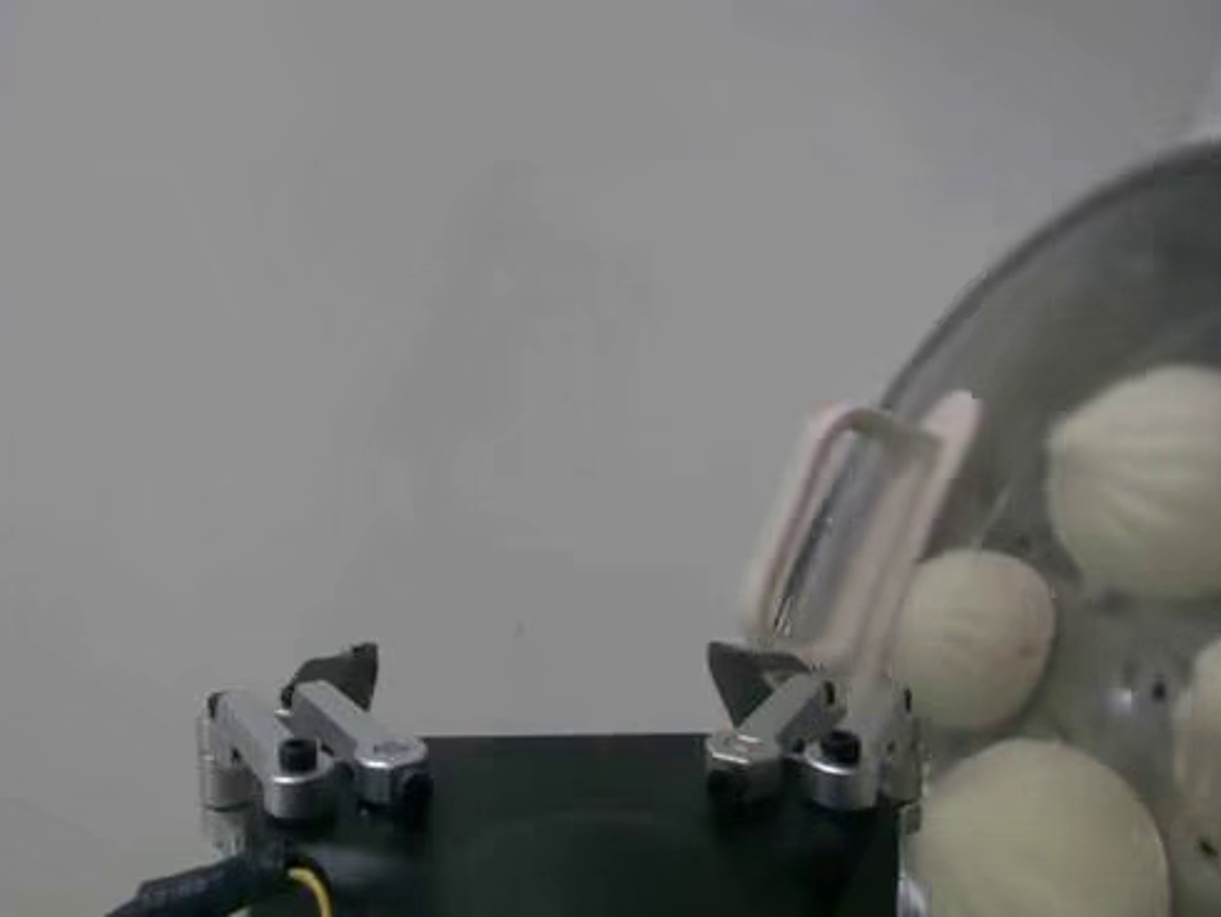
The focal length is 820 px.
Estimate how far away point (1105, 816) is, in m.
0.24
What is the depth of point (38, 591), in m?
0.59
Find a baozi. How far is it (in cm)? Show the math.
Pixel: (1164, 472)
Opposite edges: (1167, 367), (1167, 599)
Apparent size = 599 − 367 = 232 px
Physical size ≈ 7.7 cm
Distance = focal length × physical size / apparent size = 820 × 7.7 / 232 = 27.2 cm
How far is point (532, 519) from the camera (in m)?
0.60
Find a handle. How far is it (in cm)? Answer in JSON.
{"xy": [863, 527], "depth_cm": 38.0}
